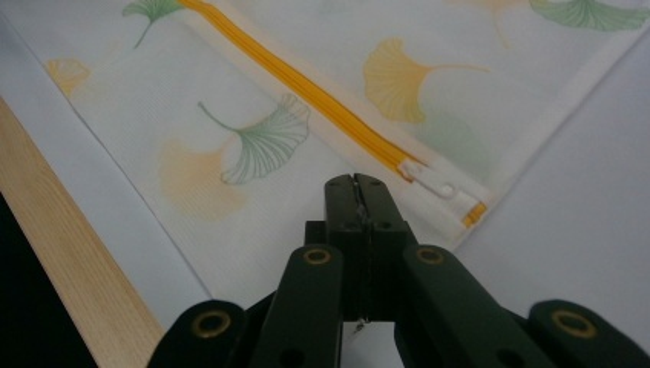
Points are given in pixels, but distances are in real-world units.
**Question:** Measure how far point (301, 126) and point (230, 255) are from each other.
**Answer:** 2.7 in

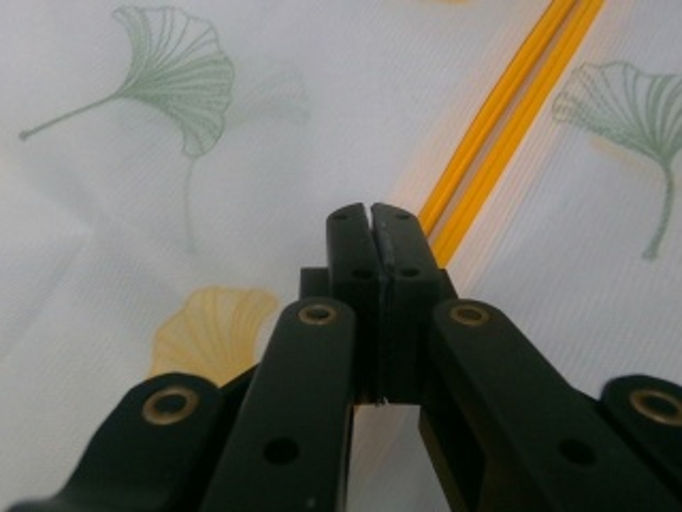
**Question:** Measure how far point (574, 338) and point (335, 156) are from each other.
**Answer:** 2.9 in

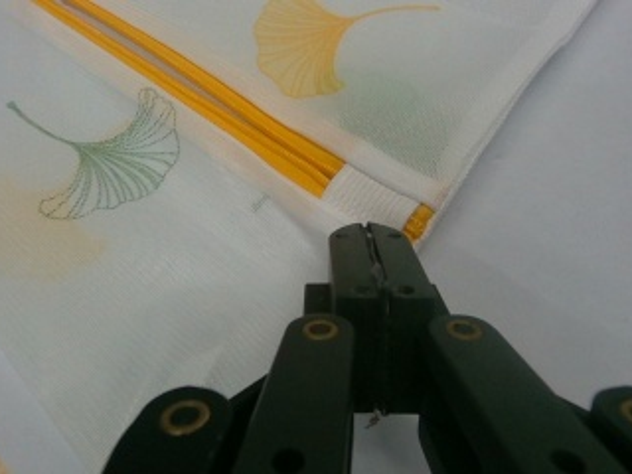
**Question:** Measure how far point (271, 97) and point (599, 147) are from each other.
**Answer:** 3.8 in

